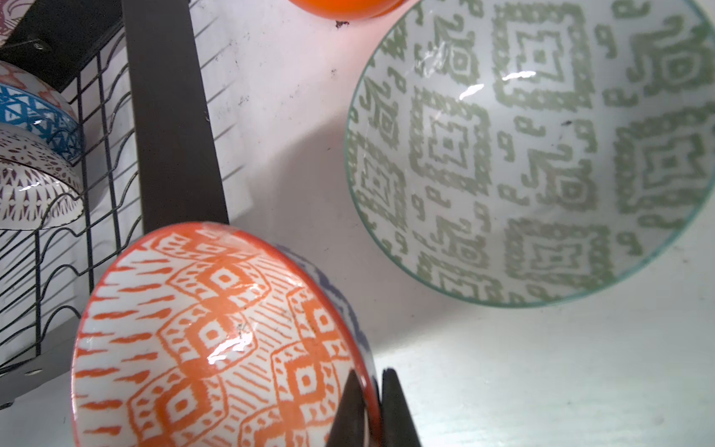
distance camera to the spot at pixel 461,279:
10.3 cm
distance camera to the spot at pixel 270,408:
13.5 cm
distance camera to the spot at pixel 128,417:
11.6 cm
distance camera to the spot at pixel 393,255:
10.7 cm
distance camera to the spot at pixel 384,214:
12.1 cm
